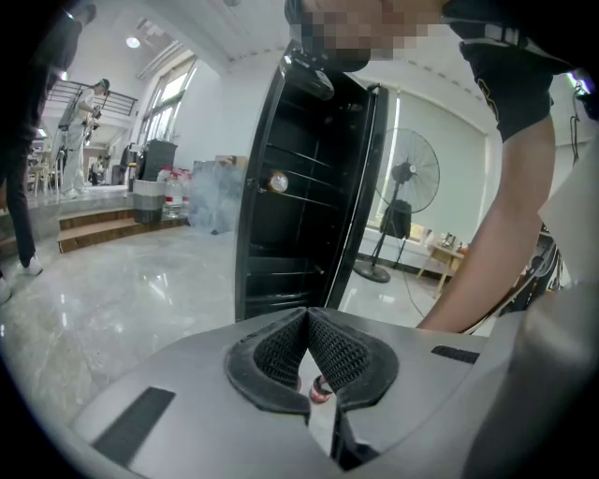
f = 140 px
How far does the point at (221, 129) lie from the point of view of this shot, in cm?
About 169.2 centimetres from the camera.
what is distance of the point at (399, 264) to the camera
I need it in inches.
59.7 inches.
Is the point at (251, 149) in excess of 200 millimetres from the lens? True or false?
true
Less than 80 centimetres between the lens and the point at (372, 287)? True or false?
false
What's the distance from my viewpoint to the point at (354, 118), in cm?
It's about 44.0 centimetres away.
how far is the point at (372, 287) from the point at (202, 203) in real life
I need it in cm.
I get 248.5 centimetres.
